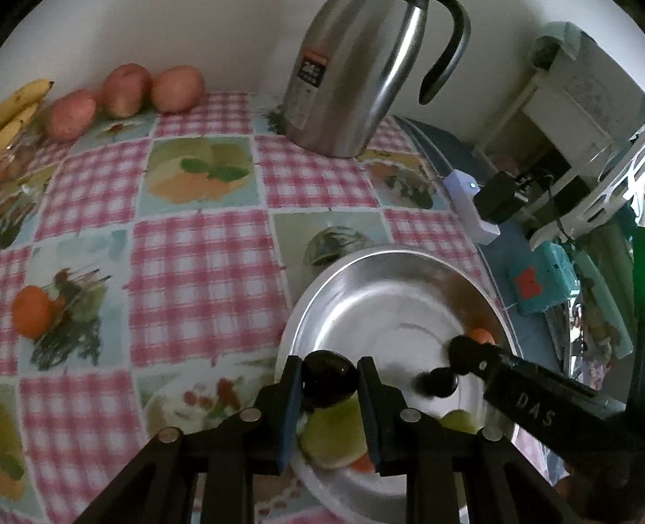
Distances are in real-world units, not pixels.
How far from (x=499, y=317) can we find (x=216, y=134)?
1.203 ft

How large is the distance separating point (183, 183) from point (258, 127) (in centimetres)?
13.3

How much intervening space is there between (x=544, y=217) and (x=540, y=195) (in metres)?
0.05

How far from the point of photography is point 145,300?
6.60 inches

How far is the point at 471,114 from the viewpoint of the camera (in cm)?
47.8

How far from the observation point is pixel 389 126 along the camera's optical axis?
418 mm

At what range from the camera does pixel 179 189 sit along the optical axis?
0.22 meters

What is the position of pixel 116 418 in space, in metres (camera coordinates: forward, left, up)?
(0.119, 0.139, -0.099)

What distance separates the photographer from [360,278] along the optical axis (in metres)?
0.21

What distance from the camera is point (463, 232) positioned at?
0.33 metres

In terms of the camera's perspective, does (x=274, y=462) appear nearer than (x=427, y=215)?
Yes

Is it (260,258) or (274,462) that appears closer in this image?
(274,462)

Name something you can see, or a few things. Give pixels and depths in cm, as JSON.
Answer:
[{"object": "dark plum", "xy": [327, 379], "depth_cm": 11.2}]

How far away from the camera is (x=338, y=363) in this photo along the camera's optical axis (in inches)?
4.55

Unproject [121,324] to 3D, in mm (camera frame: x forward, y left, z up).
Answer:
(153, 145, -40)

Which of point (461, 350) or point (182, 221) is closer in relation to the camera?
point (461, 350)

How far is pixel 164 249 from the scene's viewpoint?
0.19 meters

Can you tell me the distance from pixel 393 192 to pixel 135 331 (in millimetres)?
298
